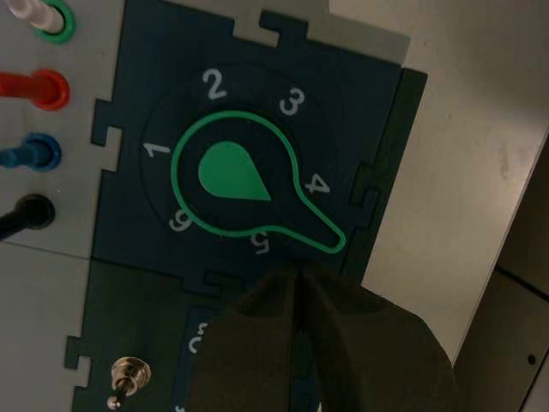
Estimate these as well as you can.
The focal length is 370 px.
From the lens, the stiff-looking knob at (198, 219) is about 121 mm away.
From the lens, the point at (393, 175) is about 142 mm away.
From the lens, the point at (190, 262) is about 148 mm away.
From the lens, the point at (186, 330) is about 156 mm away.
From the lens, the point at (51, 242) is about 143 mm away.
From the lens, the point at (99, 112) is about 131 mm away.
